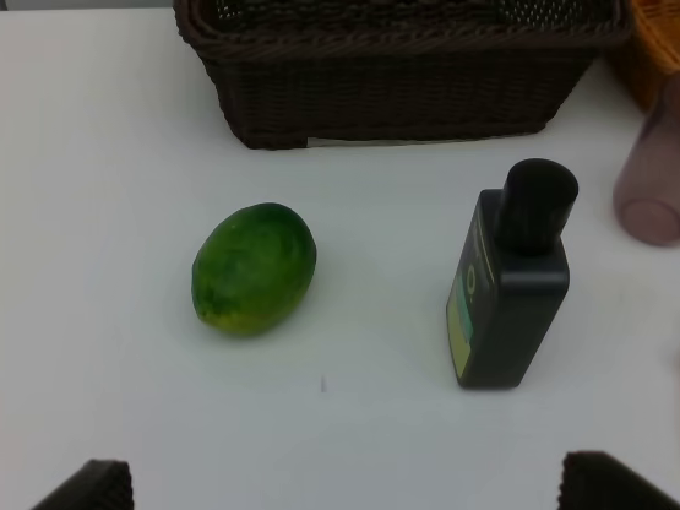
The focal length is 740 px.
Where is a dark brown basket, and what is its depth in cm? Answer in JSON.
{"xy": [392, 87], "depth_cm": 48.4}
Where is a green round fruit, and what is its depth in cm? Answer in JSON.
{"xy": [255, 267], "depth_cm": 39.2}
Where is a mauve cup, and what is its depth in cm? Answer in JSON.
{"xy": [661, 171], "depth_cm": 45.9}
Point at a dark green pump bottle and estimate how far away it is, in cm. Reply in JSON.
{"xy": [513, 280], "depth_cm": 34.3}
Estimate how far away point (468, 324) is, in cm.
39.6
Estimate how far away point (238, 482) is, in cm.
38.9
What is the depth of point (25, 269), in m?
0.459
